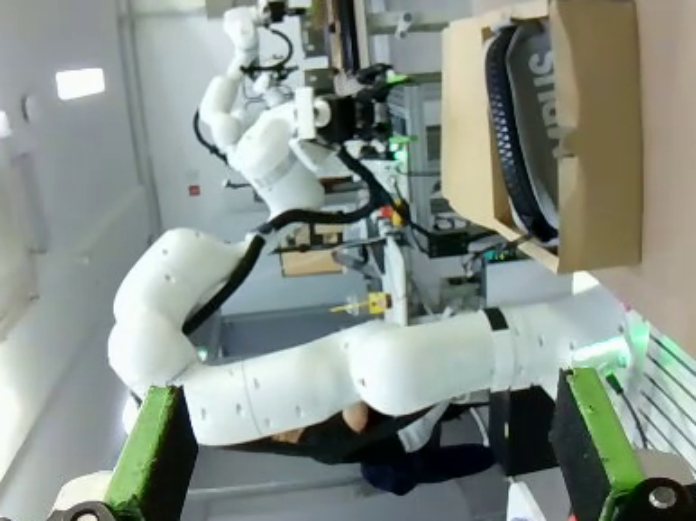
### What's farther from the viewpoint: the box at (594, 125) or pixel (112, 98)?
Pixel (112, 98)

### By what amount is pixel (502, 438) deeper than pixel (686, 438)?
About 164 cm

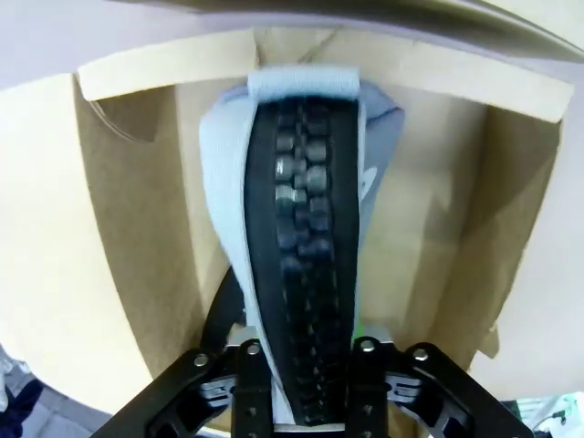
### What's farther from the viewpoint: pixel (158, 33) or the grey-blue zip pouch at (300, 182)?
Pixel (158, 33)

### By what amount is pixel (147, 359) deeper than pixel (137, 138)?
About 2 cm

